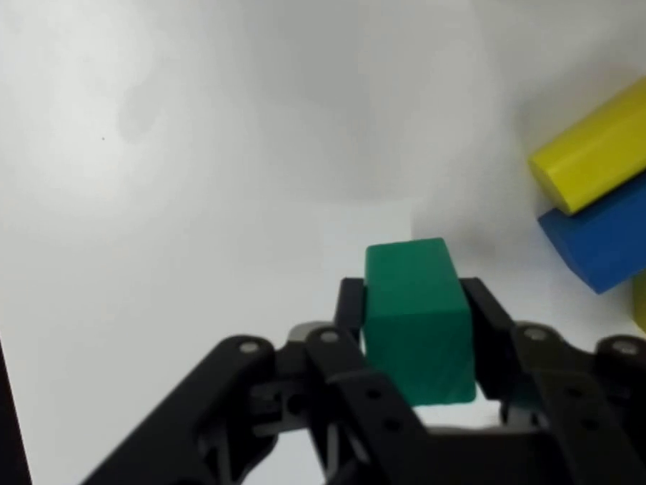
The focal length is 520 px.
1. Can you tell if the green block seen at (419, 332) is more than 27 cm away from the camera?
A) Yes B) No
B)
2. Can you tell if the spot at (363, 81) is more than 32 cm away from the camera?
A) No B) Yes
A)
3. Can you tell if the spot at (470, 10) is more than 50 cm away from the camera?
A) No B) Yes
A)
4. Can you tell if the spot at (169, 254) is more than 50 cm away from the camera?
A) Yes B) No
B)
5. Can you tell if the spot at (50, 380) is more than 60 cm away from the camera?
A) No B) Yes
A)
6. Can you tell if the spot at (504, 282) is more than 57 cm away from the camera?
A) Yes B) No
B)
